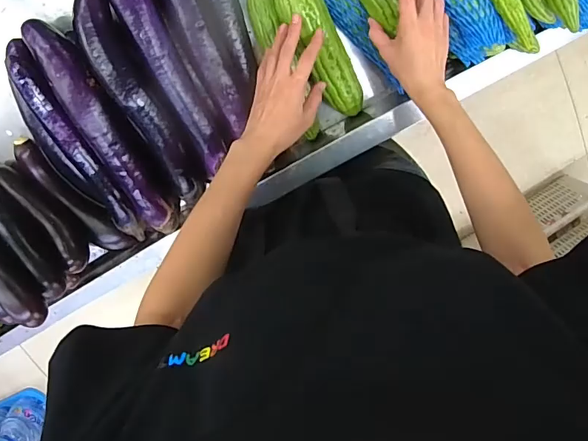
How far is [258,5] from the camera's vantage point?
54.0cm

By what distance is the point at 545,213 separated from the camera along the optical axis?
51.05 inches

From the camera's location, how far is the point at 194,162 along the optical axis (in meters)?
0.583

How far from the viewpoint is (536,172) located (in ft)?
4.736

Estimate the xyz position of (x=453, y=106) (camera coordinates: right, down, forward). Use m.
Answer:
(0.181, -0.127, 0.479)

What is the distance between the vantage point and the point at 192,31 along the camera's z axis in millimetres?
521

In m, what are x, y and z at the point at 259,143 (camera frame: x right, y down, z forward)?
(-0.037, -0.087, 0.506)

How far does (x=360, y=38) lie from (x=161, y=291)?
1.323ft

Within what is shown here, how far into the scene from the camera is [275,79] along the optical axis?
516 mm

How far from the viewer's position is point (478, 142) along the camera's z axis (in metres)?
0.456

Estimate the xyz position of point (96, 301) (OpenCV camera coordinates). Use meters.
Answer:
(-0.324, 0.134, 0.694)

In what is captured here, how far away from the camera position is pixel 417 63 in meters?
0.466

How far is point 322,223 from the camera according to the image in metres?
0.498
